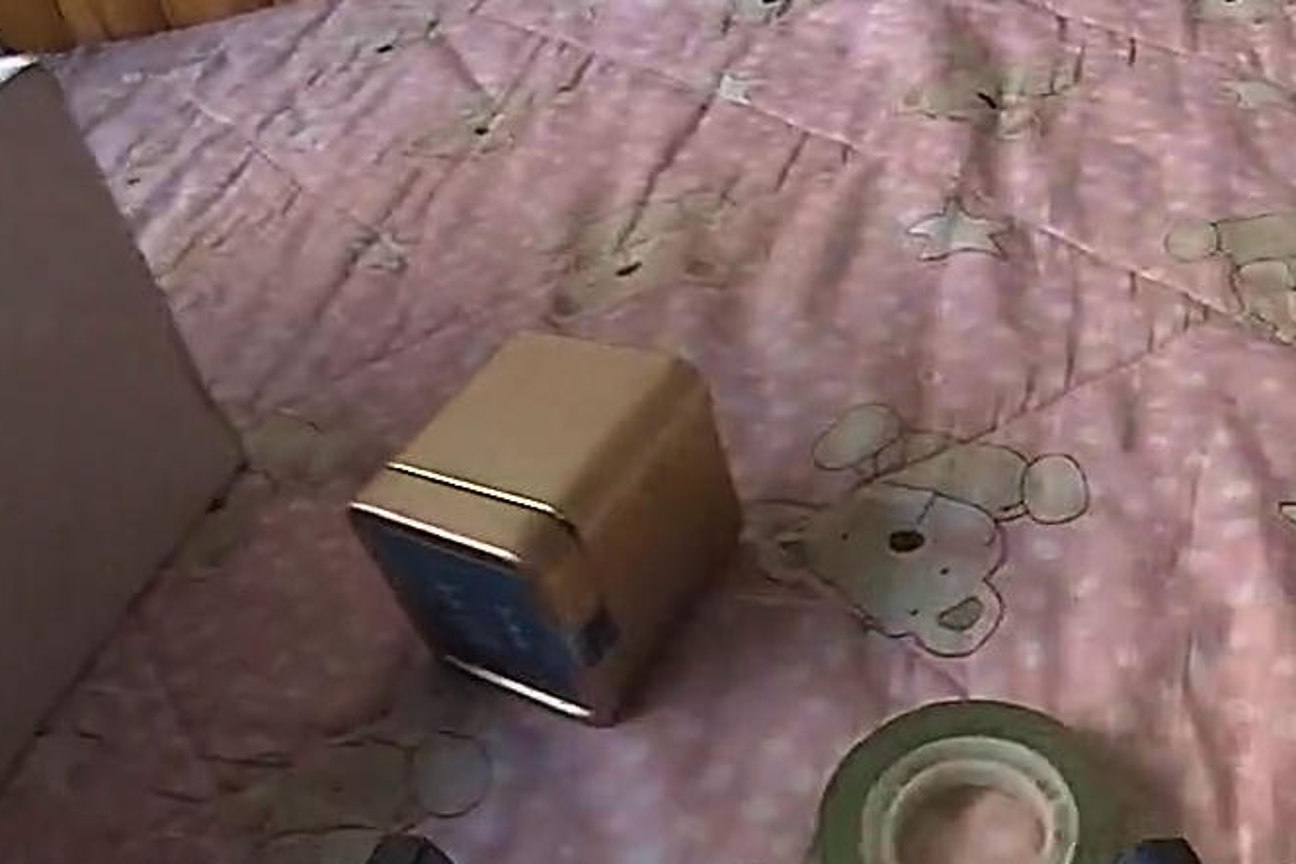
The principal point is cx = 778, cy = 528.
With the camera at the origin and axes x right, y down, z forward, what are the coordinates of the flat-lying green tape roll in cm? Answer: (2.8, 4.9, 18.4)
